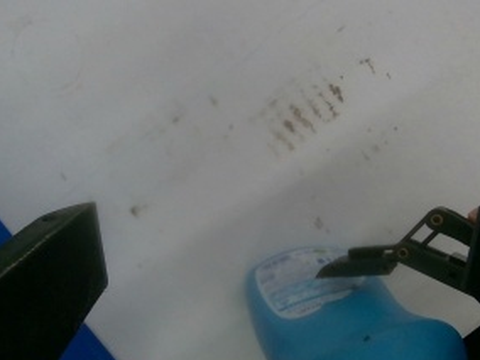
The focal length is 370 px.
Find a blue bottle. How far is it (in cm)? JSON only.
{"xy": [352, 350], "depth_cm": 14.7}
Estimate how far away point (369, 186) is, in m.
0.295
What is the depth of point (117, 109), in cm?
27.0
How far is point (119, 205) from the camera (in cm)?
27.8
